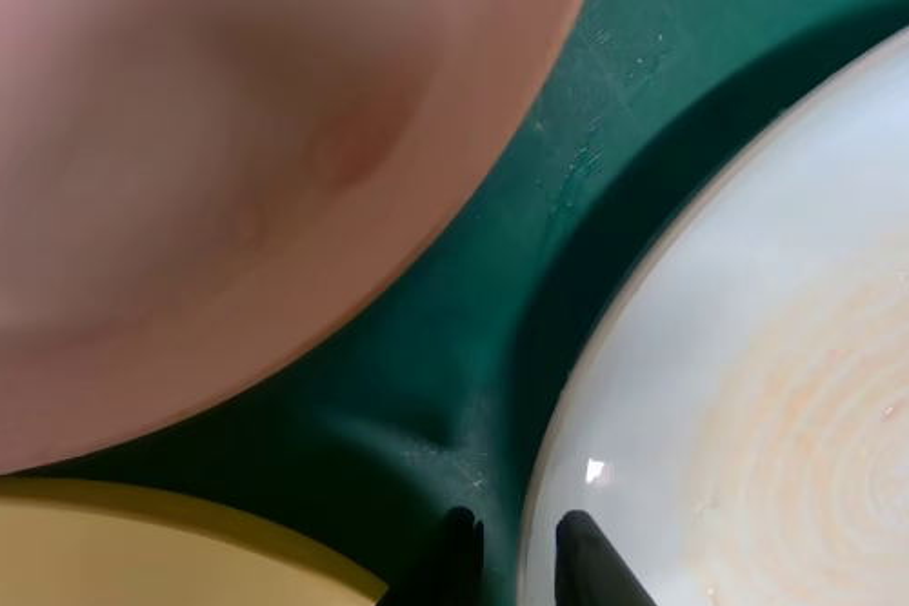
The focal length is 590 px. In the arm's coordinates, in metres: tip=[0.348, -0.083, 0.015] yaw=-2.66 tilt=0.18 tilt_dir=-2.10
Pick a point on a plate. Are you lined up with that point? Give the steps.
Plate: at (820, 446)
Where the gripper would land: (498, 468)
Offset right in the image ≈ 0.068 m
Offset up in the image ≈ -0.002 m
Image right, in the arm's axes = (cos(yaw), sin(yaw)) = (cos(-2.66), sin(-2.66)) = (-0.886, -0.463)
Image up, in the arm's axes = (-sin(yaw), cos(yaw)) = (0.463, -0.886)
Move = offset right × image right + offset up × image up = 0.068 × (-0.886, -0.463) + (-0.002) × (0.463, -0.886) = (-0.061, -0.030) m
New position = tip + move = (0.348, -0.083) + (-0.061, -0.030) = (0.287, -0.113) m
Distance to move = √((-0.061)² + (-0.030)²) = 0.068 m
Lined up (within 0.02 m)? 0.068 ≥ 0.02, so no
